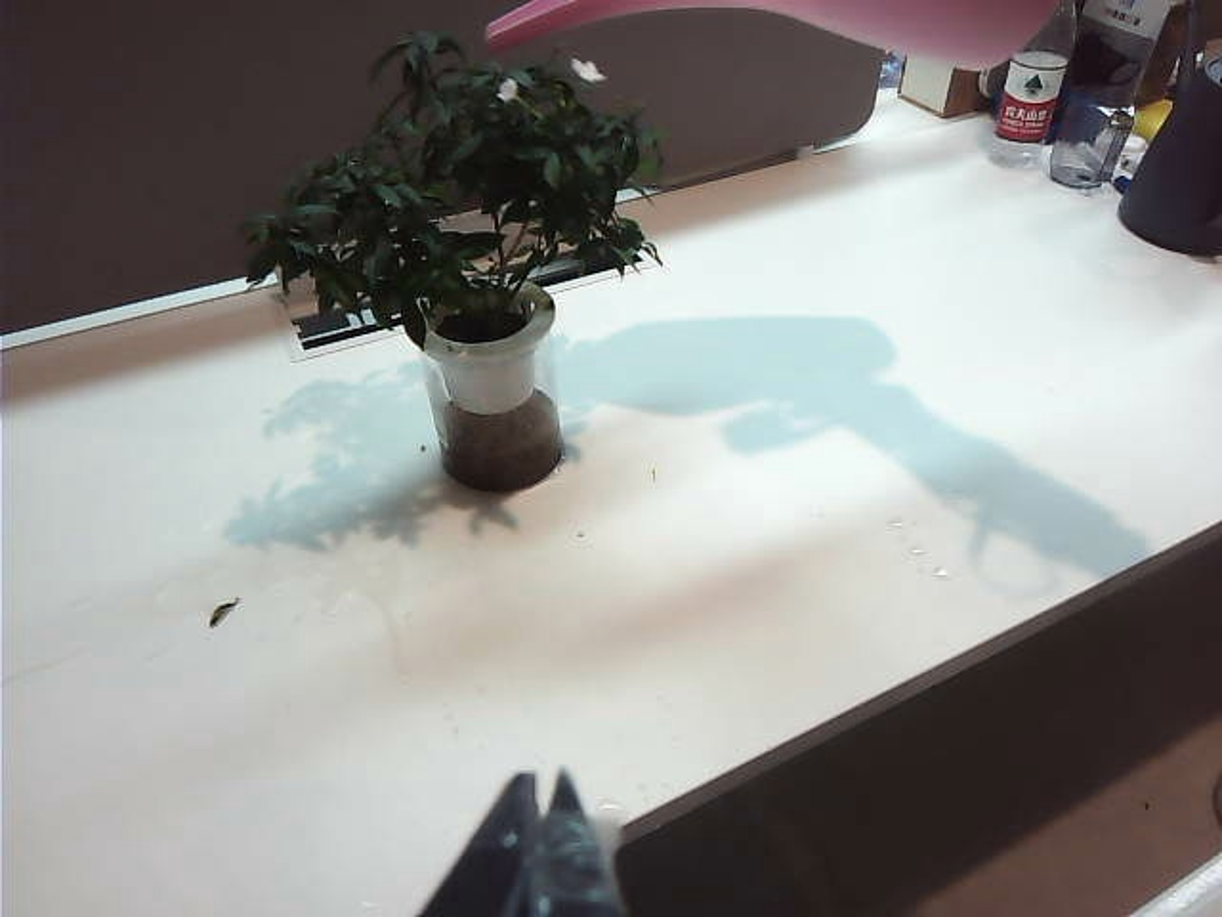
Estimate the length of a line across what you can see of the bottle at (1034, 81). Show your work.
Actual span ≈ 6.4 cm
Edge pixels: (1008, 74), (1060, 89)
Apparent span = √((1060 - 1008)² + (89 - 74)²) = 54 px
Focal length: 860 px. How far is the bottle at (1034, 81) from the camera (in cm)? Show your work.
Depth = focal length × actual span / apparent span = 860 × 6.4 / 54 = 101.9 cm
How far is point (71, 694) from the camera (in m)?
0.563
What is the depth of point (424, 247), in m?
0.517
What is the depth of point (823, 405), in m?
0.778
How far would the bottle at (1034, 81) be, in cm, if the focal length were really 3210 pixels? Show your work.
Depth = focal length × actual span / apparent span = 3210 × 6.4 / 54 = 380.4 cm
